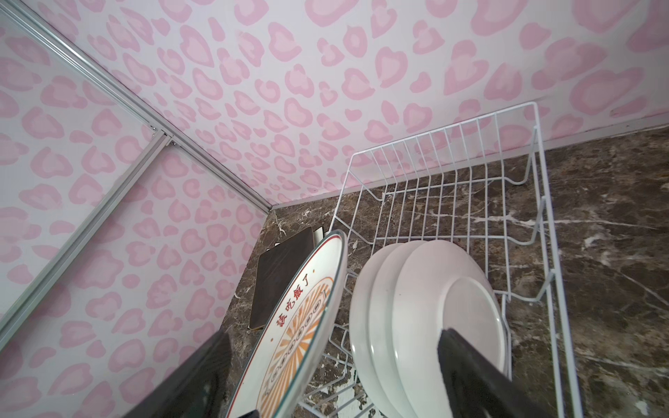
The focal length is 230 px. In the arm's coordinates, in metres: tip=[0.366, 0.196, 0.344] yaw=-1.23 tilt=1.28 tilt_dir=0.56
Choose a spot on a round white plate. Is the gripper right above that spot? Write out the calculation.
Round white plate: pixel (444, 296)
Where the gripper would land: (483, 407)
Offset right in the picture ≈ 0.019 m (measured in the arm's xy plane; from this camera angle, the point appears left of the landing spot)
Offset up in the picture ≈ 0.077 m
Picture right, in the arm's axes = (cos(yaw), sin(yaw)) = (cos(-1.23), sin(-1.23)) = (0.334, -0.942)
Picture up, in the arm's axes = (-sin(yaw), cos(yaw)) = (0.942, 0.334)
Move = offset right · picture right + offset up · picture up = 0.019 · (0.334, -0.942) + 0.077 · (0.942, 0.334) = (0.079, 0.008) m
Goal = tip + move = (0.366, 0.196) + (0.079, 0.008) = (0.445, 0.204) m
Length of the move = √(0.079² + 0.008²) = 0.079 m
Lined up (within 0.02 m)? 0.079 ≥ 0.02, so no
